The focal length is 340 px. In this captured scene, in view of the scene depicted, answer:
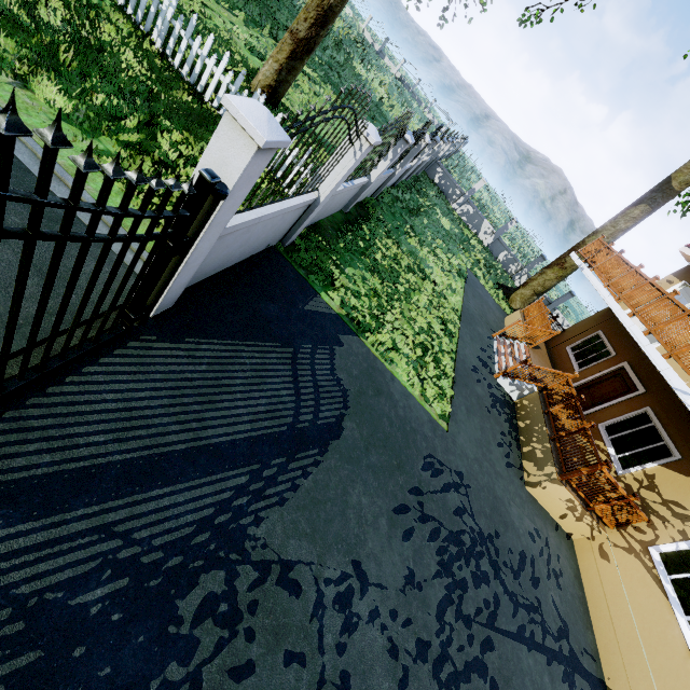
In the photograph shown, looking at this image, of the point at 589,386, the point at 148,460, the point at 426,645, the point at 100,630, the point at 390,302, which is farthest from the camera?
the point at 589,386

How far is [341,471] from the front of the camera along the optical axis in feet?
15.6

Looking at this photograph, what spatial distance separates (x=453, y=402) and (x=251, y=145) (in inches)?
278

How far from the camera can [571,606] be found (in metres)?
7.05

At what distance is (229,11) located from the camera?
37.4 feet

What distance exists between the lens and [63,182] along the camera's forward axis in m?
4.15

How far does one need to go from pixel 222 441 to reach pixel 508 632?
5.40 meters

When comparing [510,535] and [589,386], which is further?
[589,386]

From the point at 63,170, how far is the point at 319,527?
17.3 feet

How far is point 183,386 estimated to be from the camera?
12.7 feet

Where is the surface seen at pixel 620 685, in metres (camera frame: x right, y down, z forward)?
(5.03, 6.21, 6.30)

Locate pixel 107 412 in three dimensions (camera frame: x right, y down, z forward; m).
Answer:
(-2.22, 0.63, 3.22)

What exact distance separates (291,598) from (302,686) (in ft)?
2.17

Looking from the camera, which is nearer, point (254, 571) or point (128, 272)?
point (128, 272)

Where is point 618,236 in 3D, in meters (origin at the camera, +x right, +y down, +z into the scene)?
(12.64, -5.01, 15.96)

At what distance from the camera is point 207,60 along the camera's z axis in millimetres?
6695

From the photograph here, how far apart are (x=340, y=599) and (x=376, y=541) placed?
91cm

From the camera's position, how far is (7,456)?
2.62 m

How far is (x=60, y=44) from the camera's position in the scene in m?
5.13

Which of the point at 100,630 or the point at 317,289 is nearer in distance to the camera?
the point at 100,630

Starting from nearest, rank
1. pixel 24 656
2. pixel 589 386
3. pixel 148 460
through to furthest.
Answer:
pixel 24 656, pixel 148 460, pixel 589 386

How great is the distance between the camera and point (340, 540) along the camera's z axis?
13.8 ft

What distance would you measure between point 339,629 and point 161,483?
240cm
